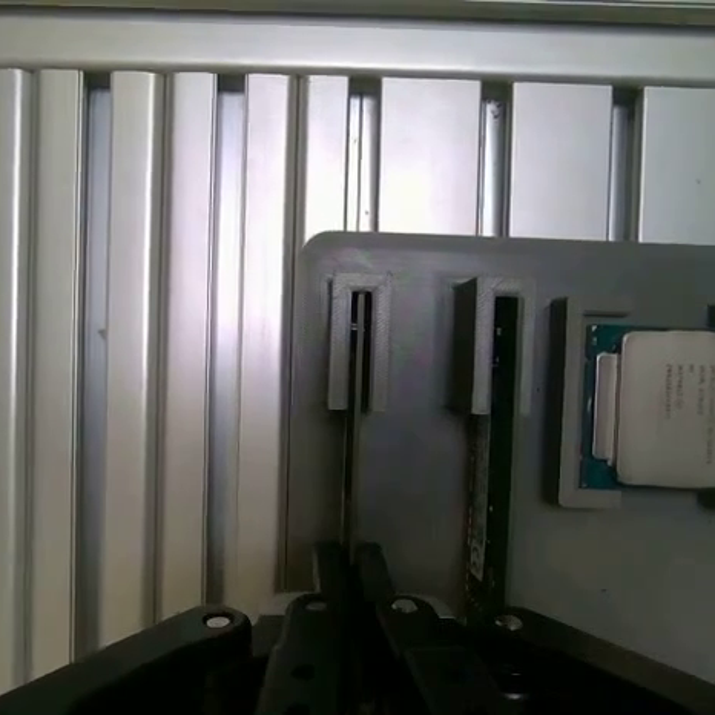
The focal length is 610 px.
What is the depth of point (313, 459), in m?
0.17
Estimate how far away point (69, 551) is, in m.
0.18
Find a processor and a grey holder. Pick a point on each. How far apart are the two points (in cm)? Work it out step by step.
Processor: pixel (686, 407), depth ≈ 16.1 cm
Grey holder: pixel (425, 505), depth ≈ 17.4 cm
Offset across the image ≈ 7.4 cm
Depth offset = 17.4 - 16.1 = 1.3 cm
Distance = √(offset across the image² + depth offset²) = √(7.4² + 1.3²) = 7.5 cm
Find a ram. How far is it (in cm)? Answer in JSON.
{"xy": [485, 459], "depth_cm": 16.1}
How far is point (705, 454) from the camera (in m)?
0.16
